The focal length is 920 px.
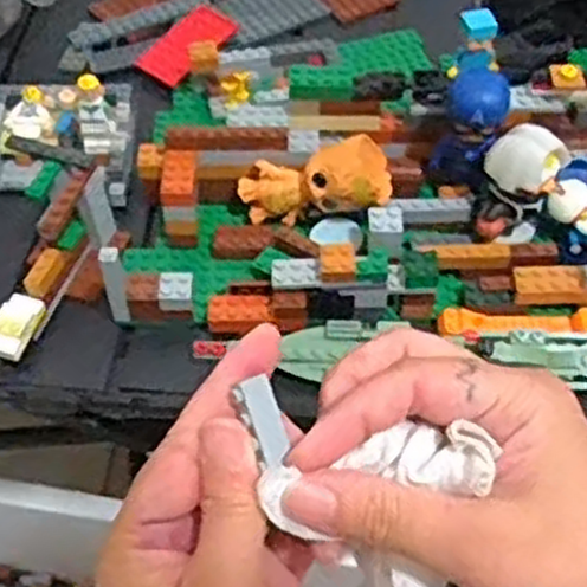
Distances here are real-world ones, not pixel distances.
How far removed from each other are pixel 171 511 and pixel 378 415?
0.233 ft

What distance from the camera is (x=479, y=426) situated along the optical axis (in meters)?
0.277

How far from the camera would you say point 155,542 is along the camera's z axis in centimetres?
27.9

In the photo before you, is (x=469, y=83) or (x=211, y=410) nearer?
(x=211, y=410)

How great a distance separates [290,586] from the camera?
1.013 ft

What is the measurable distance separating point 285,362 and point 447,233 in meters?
0.118

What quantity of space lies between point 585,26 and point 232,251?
299 millimetres

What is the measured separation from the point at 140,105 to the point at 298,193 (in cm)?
15.0

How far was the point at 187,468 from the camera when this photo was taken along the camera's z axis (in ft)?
0.930

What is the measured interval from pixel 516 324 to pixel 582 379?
42 millimetres

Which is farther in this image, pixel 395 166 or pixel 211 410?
pixel 395 166

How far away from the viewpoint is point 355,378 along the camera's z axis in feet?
0.997

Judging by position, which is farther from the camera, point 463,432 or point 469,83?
point 469,83

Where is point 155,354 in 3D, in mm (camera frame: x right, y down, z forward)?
(-68, 31, 456)

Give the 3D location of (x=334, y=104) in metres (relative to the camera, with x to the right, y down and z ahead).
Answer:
(0.021, -0.098, 0.484)

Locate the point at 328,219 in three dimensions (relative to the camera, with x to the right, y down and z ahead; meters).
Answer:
(0.019, -0.039, 0.488)

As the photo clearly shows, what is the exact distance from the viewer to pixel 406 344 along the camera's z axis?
308 mm

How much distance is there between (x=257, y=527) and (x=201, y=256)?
235mm

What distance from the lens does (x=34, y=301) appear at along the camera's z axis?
0.455 m

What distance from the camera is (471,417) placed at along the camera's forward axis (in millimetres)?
278

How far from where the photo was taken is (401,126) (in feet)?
1.627
